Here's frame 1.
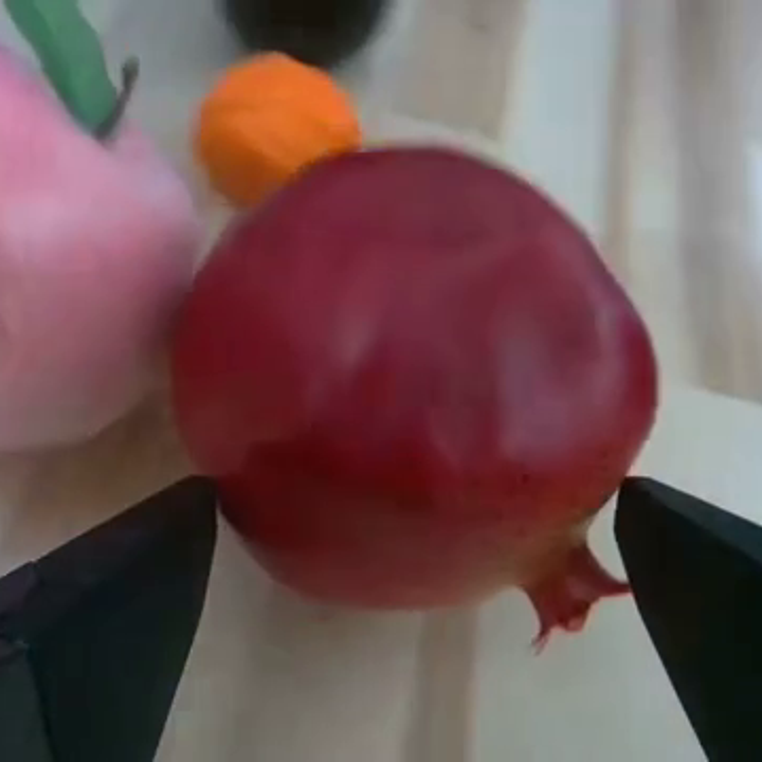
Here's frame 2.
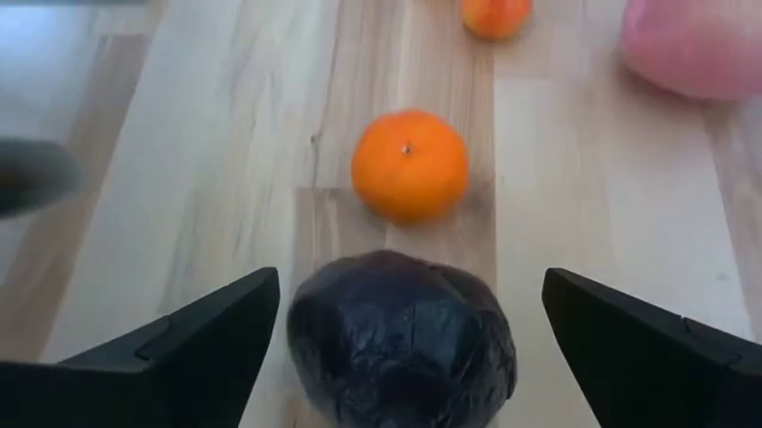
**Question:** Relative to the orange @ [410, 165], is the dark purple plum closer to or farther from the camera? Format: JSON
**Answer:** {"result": "closer"}

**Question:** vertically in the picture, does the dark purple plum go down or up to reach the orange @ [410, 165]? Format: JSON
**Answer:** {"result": "up"}

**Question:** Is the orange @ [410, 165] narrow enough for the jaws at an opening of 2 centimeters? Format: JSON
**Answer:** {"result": false}

